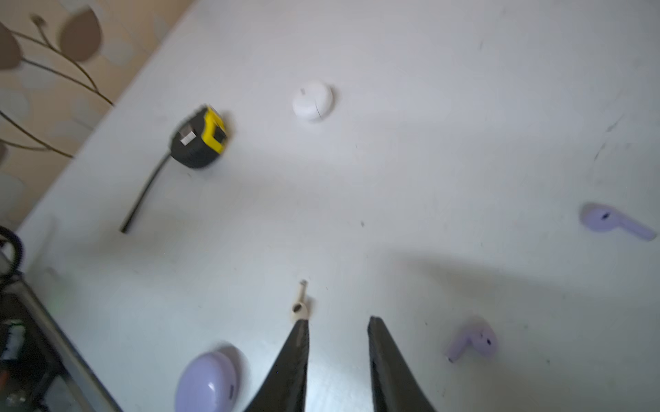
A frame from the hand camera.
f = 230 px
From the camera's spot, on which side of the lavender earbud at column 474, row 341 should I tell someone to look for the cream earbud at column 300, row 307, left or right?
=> left
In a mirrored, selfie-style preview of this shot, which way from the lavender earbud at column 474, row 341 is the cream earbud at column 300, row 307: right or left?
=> right
